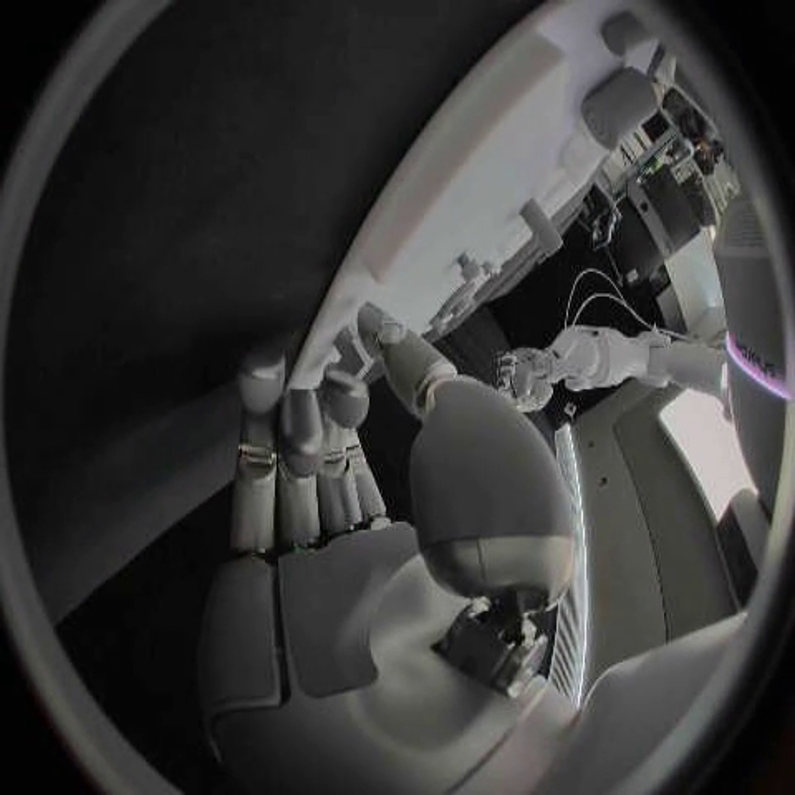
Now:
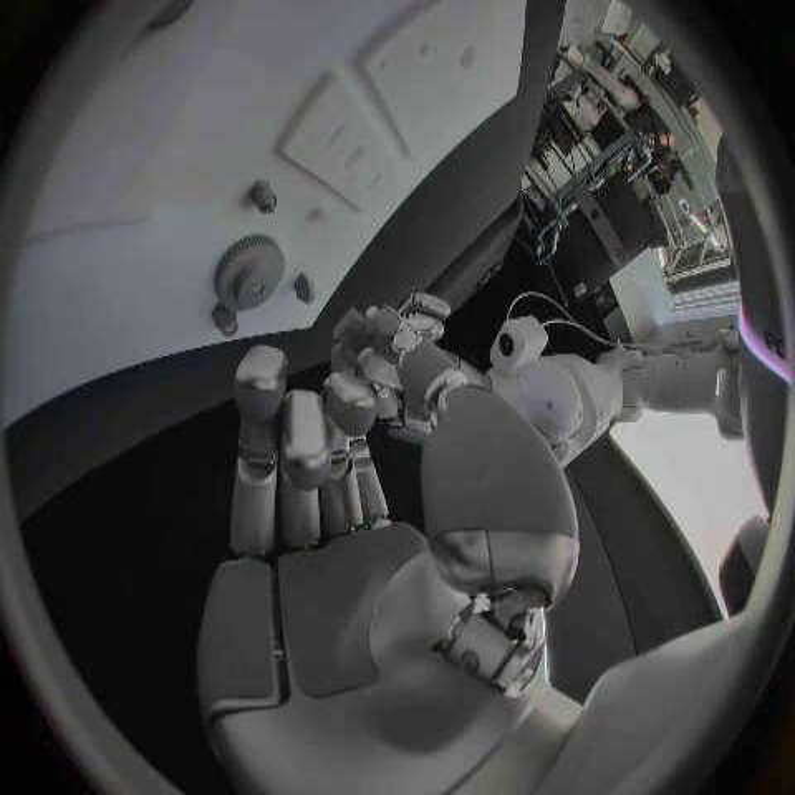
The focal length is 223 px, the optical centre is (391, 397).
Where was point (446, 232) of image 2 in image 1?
[530, 245]
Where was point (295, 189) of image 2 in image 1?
[491, 258]
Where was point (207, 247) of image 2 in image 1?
[454, 288]
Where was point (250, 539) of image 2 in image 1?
on the gripper
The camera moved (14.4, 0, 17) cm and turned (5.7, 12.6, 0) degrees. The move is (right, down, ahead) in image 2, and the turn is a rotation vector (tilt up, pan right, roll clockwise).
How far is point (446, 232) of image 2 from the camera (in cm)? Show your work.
Same point in image 1: (530, 245)
Lens distortion: too large to triangulate
Depth by eye: about 41.1 cm
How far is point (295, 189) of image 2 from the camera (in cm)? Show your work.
Same point in image 1: (491, 258)
Lens distortion: too large to triangulate
Depth by eye: about 12.8 cm
